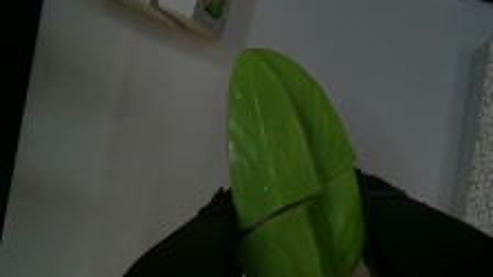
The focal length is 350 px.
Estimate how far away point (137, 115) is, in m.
0.225
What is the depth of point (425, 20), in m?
0.185
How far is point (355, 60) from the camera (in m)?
0.193
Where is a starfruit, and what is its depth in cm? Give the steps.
Location: (287, 168)
Endpoints: (232, 186), (353, 172)
Span in pixels = sqrt((353 - 232)**2 + (186 - 172)**2) = 122 px
True span ~ 4.0 cm
Depth = focal length * true span / span in pixels = 350 * 4.0 / 122 = 11.5 cm
